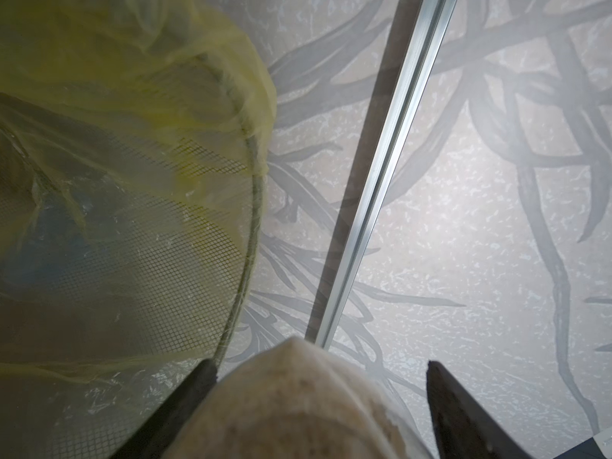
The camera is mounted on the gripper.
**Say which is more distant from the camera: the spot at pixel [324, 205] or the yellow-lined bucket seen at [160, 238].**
the spot at pixel [324, 205]

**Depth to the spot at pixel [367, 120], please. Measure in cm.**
31.9 cm

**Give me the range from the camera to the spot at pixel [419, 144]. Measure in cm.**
31.5 cm

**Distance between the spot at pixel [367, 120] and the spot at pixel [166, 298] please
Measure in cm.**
28.6 cm

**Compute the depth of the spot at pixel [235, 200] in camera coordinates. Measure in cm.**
21.3 cm

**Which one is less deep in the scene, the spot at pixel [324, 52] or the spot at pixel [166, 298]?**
the spot at pixel [166, 298]

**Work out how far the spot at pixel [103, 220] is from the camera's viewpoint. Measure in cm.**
24.6 cm

